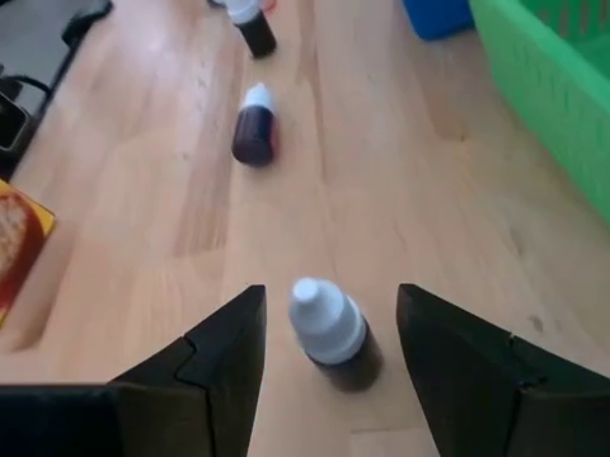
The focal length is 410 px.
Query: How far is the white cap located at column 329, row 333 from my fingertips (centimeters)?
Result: Roughly 1.2 cm.
